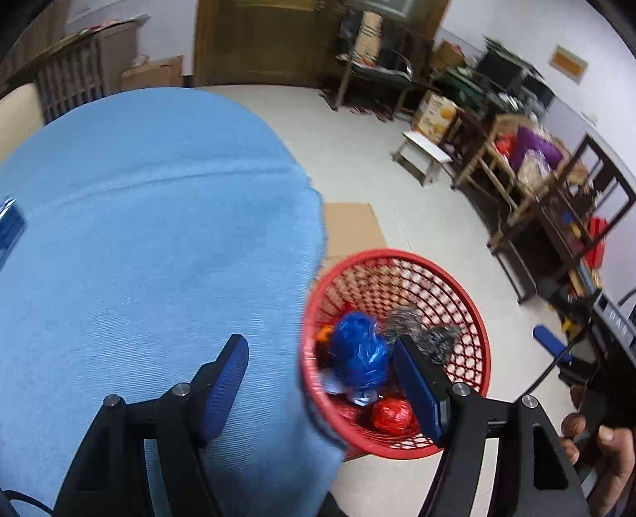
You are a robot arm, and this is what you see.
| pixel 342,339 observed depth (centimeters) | 26.4 |
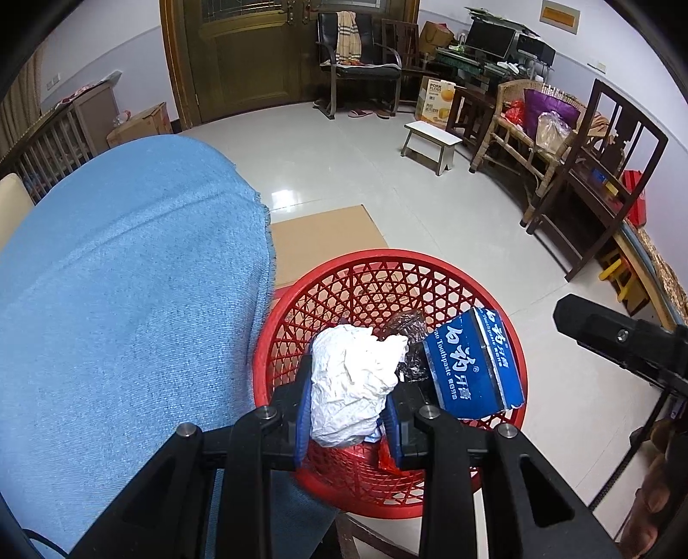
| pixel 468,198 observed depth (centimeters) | 123.8 |
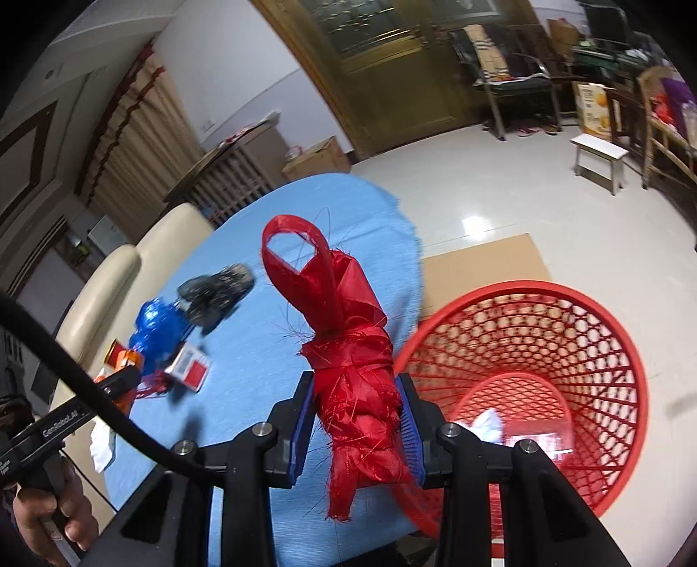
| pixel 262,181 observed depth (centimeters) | 193.6 |
